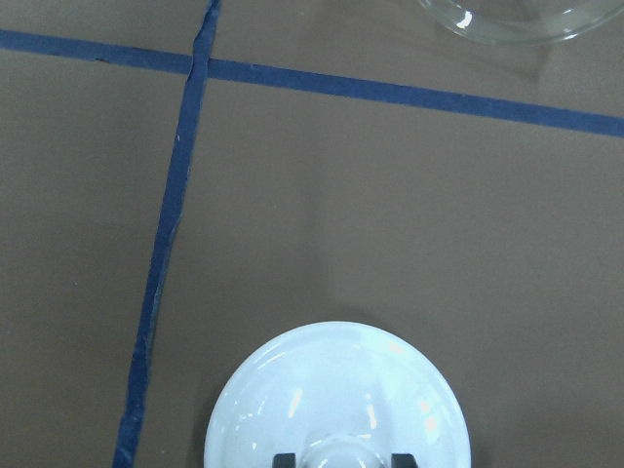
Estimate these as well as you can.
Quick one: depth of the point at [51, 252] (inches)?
Around 8.1 in
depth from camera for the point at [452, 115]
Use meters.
Around 0.215 m
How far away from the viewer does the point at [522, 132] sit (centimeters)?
Around 21.4 cm
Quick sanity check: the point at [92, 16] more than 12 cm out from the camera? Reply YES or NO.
YES
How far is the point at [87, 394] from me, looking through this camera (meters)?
Around 0.198 m
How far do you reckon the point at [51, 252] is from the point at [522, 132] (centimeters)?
Around 22.5 cm
